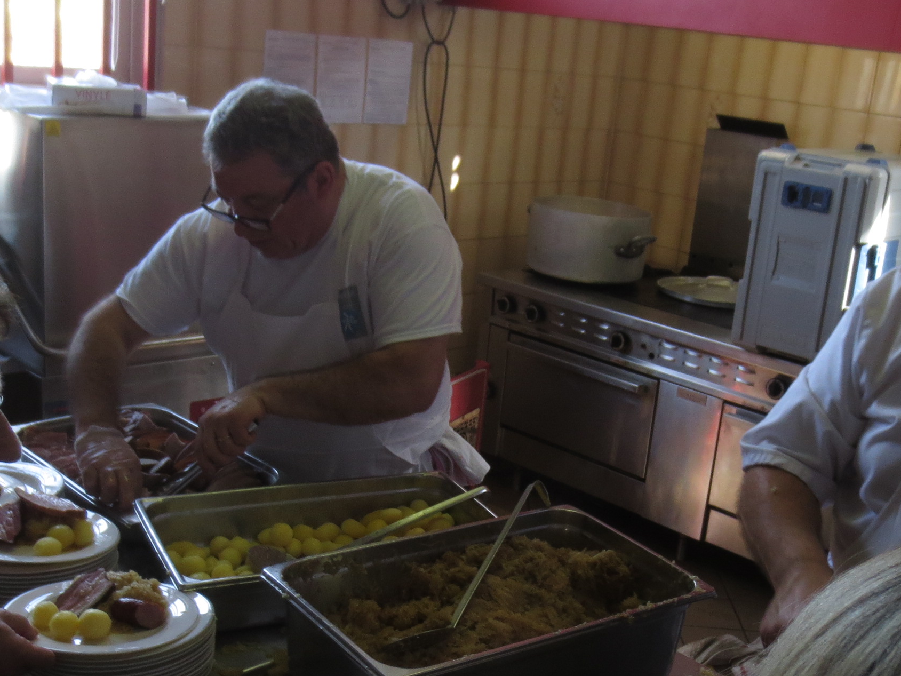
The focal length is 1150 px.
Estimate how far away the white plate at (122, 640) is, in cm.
175.8
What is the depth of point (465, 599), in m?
1.786
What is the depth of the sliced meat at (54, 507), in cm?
208.2
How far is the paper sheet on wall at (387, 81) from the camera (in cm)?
478.9
